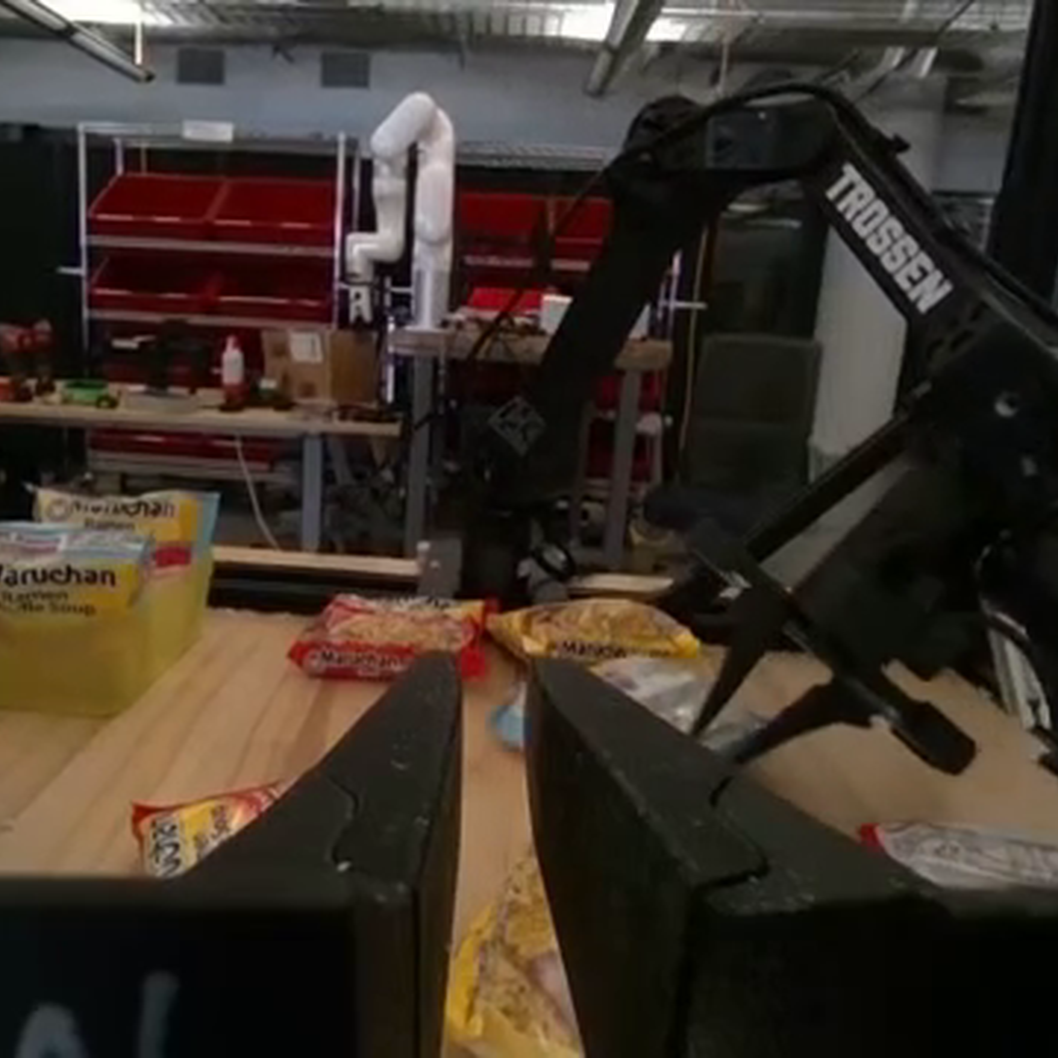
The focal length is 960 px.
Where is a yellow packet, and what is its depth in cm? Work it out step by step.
Position in the image: (595, 630)
Endpoints: (489, 630), (689, 630)
Size in the image = 689 - 489 = 200 px
True size ≈ 13.9 cm
Distance = focal length × true size / size in the image = 960 × 13.9 / 200 = 66.7 cm
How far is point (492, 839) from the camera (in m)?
0.474
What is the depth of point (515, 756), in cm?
55.8
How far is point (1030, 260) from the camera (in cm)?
67.9
